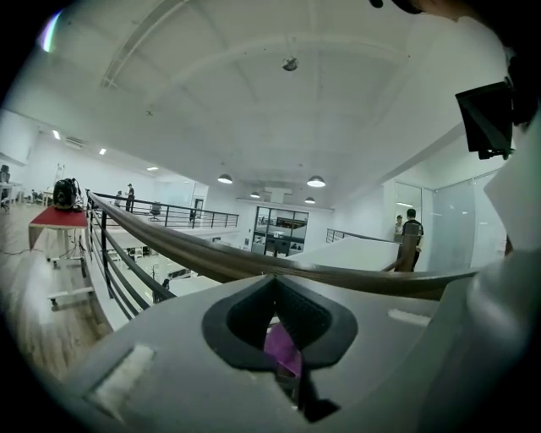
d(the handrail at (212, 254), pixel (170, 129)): 4.7 m
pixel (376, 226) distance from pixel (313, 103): 3.1 m
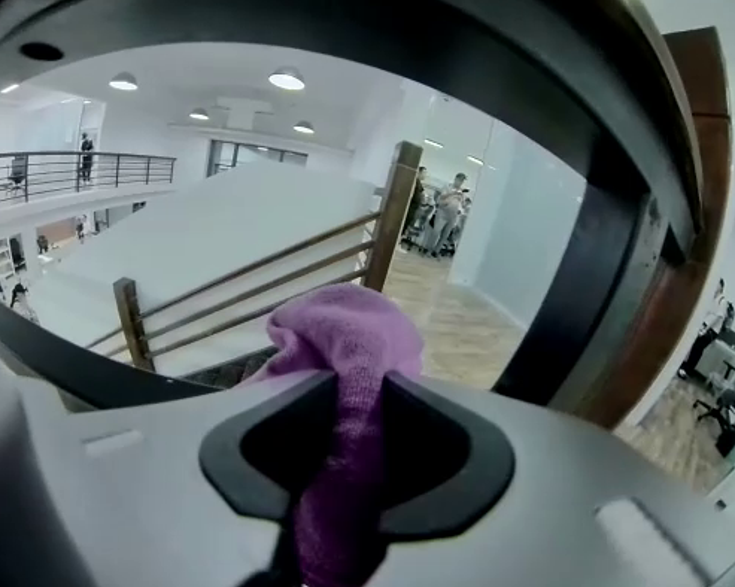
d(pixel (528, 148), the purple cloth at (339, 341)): 3.4 m
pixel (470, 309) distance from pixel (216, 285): 2.4 m
